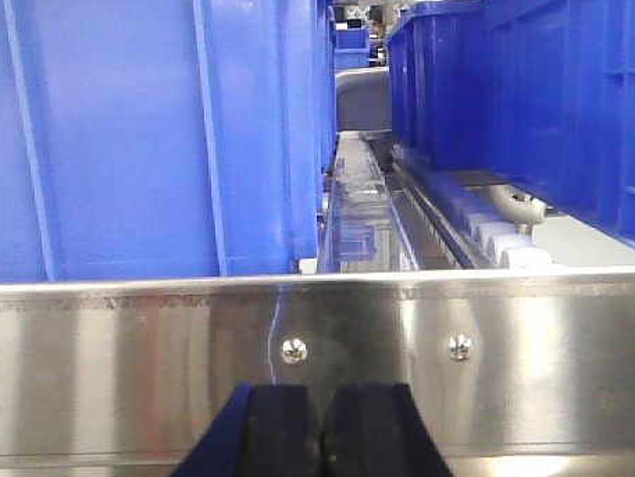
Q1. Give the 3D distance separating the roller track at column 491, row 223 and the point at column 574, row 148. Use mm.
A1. roughly 67 millimetres

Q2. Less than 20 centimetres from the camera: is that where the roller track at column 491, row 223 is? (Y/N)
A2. N.

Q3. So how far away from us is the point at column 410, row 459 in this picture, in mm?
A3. That's 90 millimetres.

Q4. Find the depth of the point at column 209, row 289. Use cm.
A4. Estimated at 26.6 centimetres.

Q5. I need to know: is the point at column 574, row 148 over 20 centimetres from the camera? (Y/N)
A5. Y.

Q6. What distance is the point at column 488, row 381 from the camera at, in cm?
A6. It's 25.3 centimetres away.

